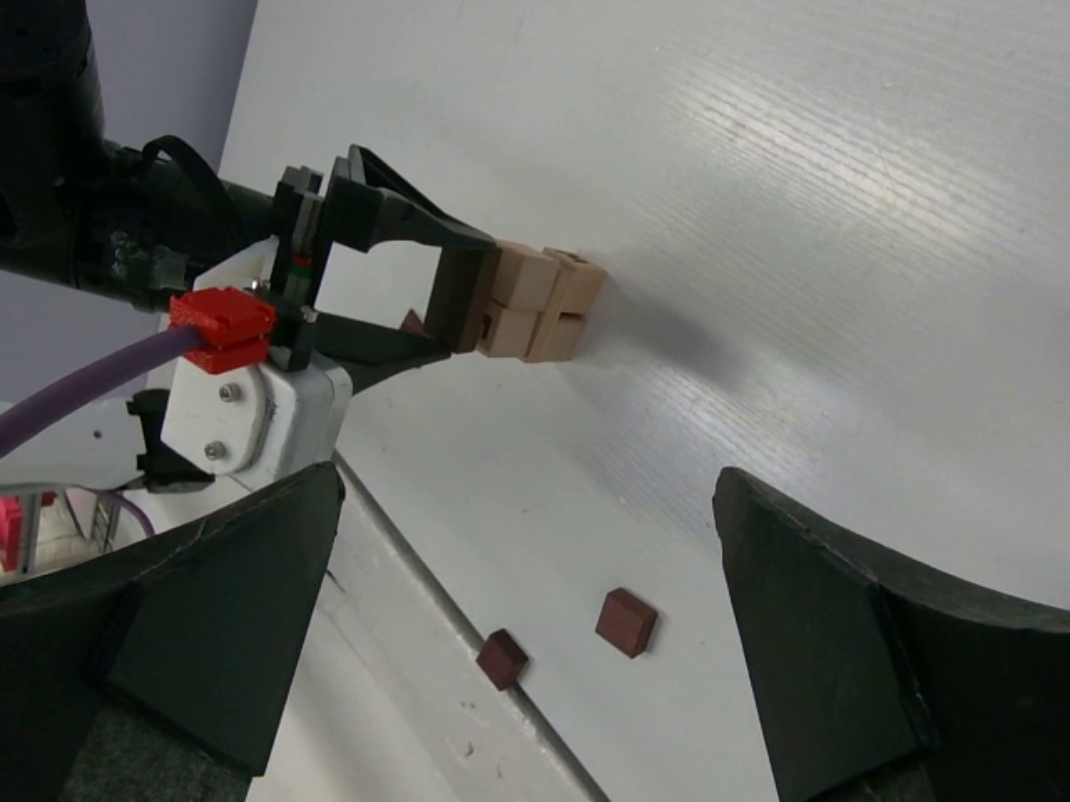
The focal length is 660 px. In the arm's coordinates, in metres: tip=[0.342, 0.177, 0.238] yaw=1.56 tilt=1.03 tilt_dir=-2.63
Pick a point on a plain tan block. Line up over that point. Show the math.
Plain tan block: at (507, 333)
Spot straight below the gripper: (835, 422)
Error right in the image: about -0.155 m
Error up in the image: about 0.047 m
Image right, in the arm's axes = (cos(yaw), sin(yaw)) = (cos(1.56), sin(1.56)) = (0.011, 1.000)
Image up, in the arm's axes = (-sin(yaw), cos(yaw)) = (-1.000, 0.011)
Move = error right * image right + error up * image up = -0.155 * (0.011, 1.000) + 0.047 * (-1.000, 0.011) = (-0.049, -0.154) m
Target = tip + move = (0.342, 0.177) + (-0.049, -0.154) = (0.293, 0.023) m
Distance to move = sqrt((-0.049)^2 + (-0.154)^2) = 0.162 m
Lined up before moving (within 0.02 m)? 0.162 >= 0.02, so no
